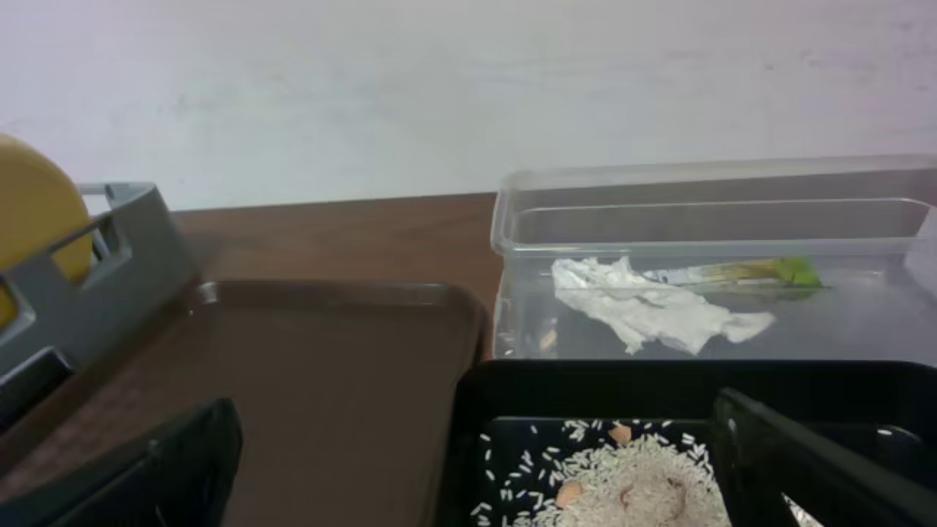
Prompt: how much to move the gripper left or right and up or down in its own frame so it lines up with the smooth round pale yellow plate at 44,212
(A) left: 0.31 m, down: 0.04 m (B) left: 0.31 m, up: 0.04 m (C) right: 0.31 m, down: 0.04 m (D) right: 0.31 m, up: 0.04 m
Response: (A)

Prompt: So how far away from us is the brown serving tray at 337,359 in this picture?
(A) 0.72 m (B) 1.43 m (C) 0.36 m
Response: (C)

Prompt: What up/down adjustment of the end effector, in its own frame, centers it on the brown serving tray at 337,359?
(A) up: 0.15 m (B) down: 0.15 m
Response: (B)

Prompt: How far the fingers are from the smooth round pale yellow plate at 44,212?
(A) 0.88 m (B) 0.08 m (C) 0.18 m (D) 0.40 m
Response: (D)

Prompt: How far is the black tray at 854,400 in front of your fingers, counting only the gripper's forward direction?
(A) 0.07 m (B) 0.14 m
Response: (B)

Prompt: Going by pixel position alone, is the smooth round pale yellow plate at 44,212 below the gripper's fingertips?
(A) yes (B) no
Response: (B)

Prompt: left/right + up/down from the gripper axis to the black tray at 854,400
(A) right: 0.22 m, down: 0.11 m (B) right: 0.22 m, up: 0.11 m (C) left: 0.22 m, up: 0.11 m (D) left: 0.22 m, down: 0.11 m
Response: (A)

